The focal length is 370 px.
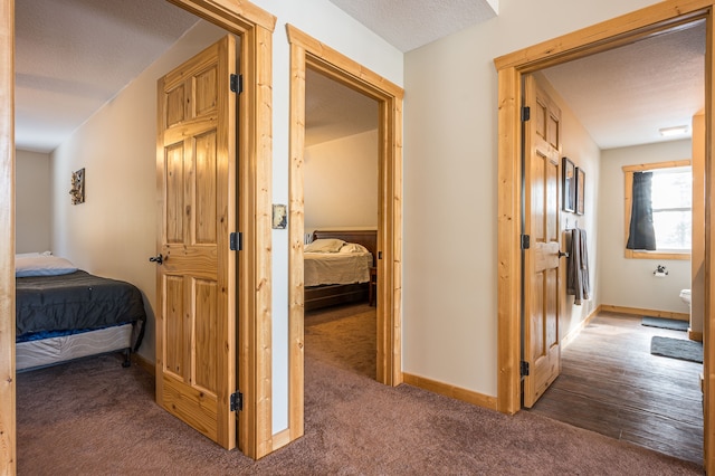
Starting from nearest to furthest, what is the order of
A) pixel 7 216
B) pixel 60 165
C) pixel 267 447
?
pixel 7 216, pixel 267 447, pixel 60 165

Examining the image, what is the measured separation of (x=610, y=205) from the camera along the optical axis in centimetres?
545

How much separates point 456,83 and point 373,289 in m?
3.90

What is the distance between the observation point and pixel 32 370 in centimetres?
298

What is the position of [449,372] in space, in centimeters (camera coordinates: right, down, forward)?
(62, 90, 248)

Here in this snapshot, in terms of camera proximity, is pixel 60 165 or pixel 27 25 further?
pixel 60 165

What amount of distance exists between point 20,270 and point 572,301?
17.9 ft

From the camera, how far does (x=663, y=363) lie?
3.18 metres

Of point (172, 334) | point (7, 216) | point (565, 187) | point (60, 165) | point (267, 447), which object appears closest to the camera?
point (7, 216)

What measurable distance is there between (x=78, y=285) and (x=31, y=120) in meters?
3.23

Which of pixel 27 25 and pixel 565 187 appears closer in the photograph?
pixel 27 25

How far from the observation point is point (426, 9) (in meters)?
2.20

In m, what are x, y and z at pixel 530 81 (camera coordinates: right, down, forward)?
(1.07, -0.97, 2.29)

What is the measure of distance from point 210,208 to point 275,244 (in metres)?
0.41

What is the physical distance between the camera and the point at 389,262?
2.67 meters

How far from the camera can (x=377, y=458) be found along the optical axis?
177cm

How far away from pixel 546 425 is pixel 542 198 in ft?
4.56

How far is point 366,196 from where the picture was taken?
613 centimetres

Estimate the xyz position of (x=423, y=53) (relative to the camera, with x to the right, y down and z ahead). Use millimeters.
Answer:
(468, -1303, 2611)

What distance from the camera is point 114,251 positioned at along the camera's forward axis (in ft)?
11.9

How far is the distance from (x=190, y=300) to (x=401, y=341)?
147 centimetres

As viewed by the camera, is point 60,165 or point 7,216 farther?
point 60,165

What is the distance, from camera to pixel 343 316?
16.5 ft
